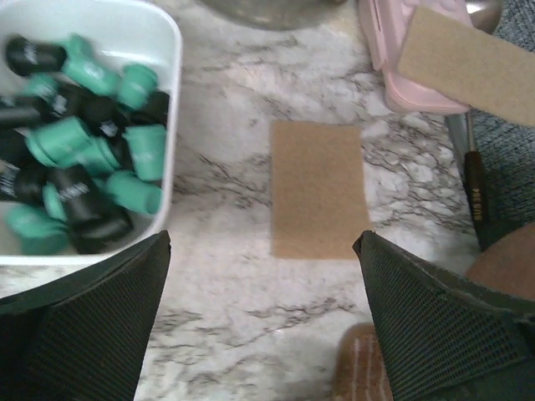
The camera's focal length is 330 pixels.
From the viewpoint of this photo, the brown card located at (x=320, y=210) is 327 mm away.
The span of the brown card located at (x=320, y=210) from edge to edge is 96 mm.
